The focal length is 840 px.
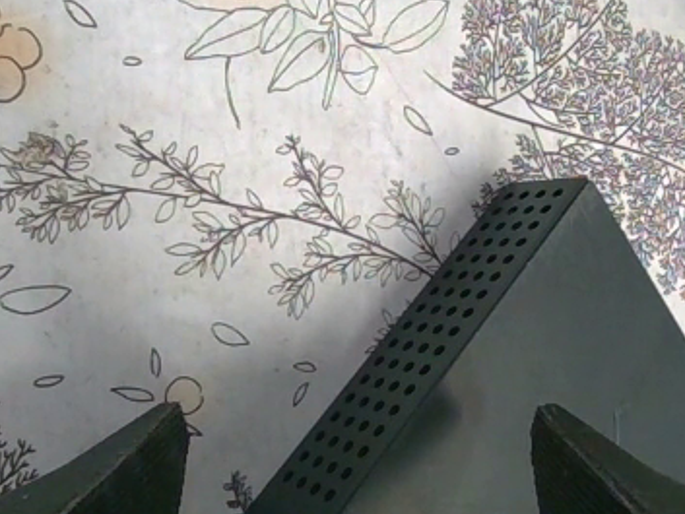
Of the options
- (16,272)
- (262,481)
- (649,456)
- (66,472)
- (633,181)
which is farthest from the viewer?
(633,181)

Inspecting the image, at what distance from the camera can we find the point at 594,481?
0.346 ft

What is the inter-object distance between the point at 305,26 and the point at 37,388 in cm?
8.4

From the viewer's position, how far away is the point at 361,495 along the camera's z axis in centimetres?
14.4

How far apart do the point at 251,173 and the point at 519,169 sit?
0.070m

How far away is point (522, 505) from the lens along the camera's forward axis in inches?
6.53

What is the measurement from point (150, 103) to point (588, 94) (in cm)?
11.4

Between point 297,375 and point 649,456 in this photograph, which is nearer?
point 297,375

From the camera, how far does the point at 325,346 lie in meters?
0.169

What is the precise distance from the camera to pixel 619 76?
217mm

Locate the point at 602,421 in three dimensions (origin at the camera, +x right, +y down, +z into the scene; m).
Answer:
(0.057, 0.036, 0.178)

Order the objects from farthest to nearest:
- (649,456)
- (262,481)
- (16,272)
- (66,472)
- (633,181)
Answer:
(633,181)
(649,456)
(262,481)
(16,272)
(66,472)

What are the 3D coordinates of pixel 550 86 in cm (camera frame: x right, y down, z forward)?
(5.1, -4.1, 20.3)

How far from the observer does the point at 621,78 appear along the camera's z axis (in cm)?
21.7

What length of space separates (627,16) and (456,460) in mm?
130

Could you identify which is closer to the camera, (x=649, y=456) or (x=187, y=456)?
(x=187, y=456)

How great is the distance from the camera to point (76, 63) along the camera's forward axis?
0.143 metres

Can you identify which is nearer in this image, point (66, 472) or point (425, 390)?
point (66, 472)

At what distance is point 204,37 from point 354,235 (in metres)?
0.048

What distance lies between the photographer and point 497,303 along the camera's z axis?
161mm

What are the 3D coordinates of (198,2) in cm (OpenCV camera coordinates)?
(-2.6, -4.6, 15.5)

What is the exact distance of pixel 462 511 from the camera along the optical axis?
0.157 meters

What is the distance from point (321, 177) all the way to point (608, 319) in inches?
2.71
